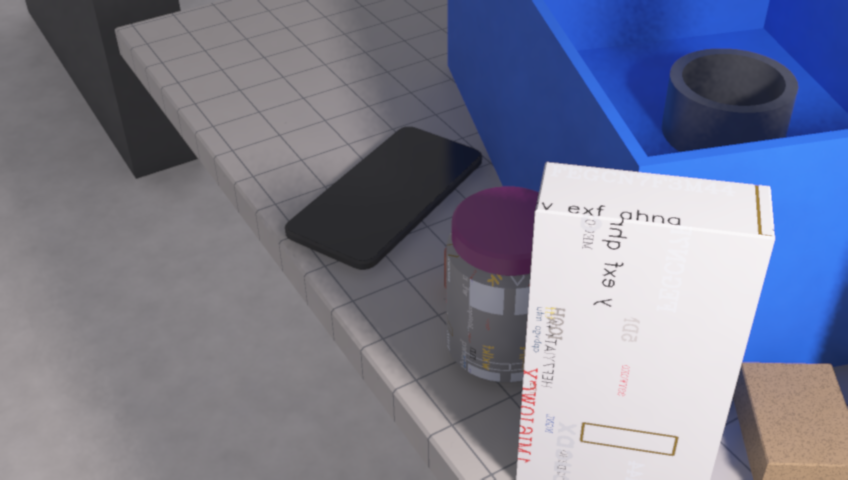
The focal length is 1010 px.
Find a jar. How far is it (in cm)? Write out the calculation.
Location: (491, 281)
Opposite edges: (480, 376), (495, 187)
Apparent size = √((495 − 480)² + (376 − 187)²) = 190 px
Real size ≈ 11.1 cm
Distance = focal length × real size ÷ apparent size = 1010 × 11.1 ÷ 190 = 59.0 cm
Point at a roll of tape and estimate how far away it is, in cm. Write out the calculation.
Location: (728, 86)
Opposite edges: (665, 104), (797, 86)
Apparent size = √((797 − 665)² + (104 − 86)²) = 133 px
Real size ≈ 9.6 cm
Distance = focal length × real size ÷ apparent size = 1010 × 9.6 ÷ 133 = 72.9 cm
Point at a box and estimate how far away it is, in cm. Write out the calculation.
Location: (637, 321)
Opposite edges: (528, 320), (748, 336)
Apparent size = √((748 − 528)² + (336 − 320)²) = 221 px
Real size ≈ 9.6 cm
Distance = focal length × real size ÷ apparent size = 1010 × 9.6 ÷ 221 = 43.9 cm
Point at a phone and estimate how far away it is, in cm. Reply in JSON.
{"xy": [383, 197], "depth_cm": 72.4}
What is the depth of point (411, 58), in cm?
89.3
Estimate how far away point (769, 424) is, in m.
0.535
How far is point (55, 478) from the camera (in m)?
1.412
